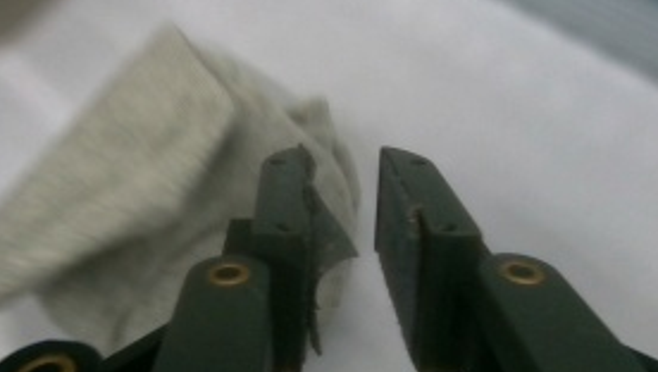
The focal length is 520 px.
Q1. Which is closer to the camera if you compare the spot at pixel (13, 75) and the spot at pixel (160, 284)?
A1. The spot at pixel (160, 284)

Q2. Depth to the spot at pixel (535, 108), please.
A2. About 6.5 in

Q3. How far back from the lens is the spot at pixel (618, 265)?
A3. About 5.8 in

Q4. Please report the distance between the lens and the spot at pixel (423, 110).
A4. About 6.5 in

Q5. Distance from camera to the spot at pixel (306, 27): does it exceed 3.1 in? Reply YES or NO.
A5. YES

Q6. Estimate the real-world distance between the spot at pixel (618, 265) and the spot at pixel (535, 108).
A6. About 2.0 in

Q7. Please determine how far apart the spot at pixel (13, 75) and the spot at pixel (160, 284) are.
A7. About 4.0 in

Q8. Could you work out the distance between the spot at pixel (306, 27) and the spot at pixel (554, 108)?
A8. About 3.3 in

